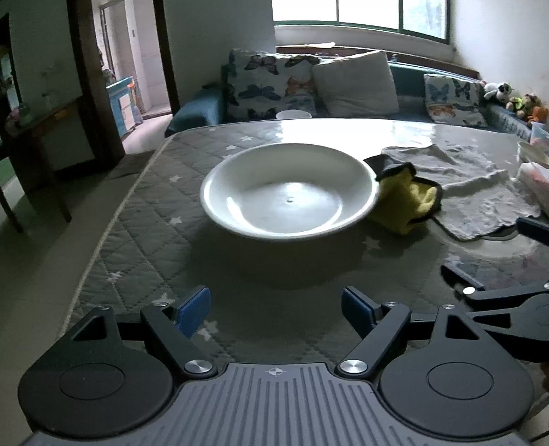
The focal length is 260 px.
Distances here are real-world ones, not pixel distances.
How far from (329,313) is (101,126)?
2445 millimetres

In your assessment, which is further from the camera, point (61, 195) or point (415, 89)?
point (415, 89)

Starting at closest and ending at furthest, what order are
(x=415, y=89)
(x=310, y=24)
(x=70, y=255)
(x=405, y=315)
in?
(x=405, y=315) → (x=70, y=255) → (x=415, y=89) → (x=310, y=24)

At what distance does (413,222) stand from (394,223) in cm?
2.6

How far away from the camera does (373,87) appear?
1.580 metres

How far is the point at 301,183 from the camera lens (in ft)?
1.267

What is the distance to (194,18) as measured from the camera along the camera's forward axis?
4.642 ft

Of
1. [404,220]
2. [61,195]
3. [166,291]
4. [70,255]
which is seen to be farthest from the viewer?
[61,195]

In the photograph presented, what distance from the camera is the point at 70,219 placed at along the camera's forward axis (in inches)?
61.75

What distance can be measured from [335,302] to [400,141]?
17.28 inches

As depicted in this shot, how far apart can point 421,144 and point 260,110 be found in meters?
1.327

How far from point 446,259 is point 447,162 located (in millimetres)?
288

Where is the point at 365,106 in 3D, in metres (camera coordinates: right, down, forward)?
(0.630, -0.814, 1.636)

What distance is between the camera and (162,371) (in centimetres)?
5.5

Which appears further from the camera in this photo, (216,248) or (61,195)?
(61,195)

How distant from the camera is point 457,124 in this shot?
5.014 ft

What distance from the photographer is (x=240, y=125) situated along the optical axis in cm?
62.8

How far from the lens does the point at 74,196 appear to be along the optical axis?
183.4 centimetres

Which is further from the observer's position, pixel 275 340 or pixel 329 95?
pixel 329 95

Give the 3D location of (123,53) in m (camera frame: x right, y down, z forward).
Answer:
(-2.281, -2.572, 2.878)

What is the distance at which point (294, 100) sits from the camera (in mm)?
1631

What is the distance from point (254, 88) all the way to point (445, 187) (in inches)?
59.81

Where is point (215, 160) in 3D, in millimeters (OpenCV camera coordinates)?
(-111, -118, 481)
